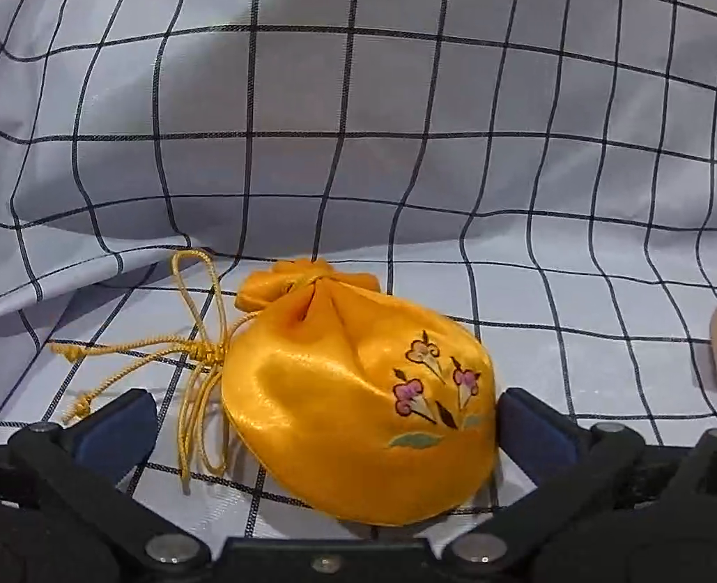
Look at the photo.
1. Tell me the distance from the camera to the spot at (481, 420). Give it in inches. Format: JSON
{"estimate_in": 4.8}
2. In terms of depth, which comes first from the camera: the spot at (603, 84) or the spot at (292, 381)? Format: JSON
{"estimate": "spot at (292, 381)"}
3. how about the spot at (117, 375), is it farther than 3 inches from the camera
Format: JSON
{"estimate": true}
4. Identify whichever of the spot at (408, 472) and the spot at (371, 260) lies farther from the camera. Format: JSON
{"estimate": "spot at (371, 260)"}
5. How far into the scene is the spot at (605, 359), counting from the camera? Give it in inches. Format: JSON
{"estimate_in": 7.4}
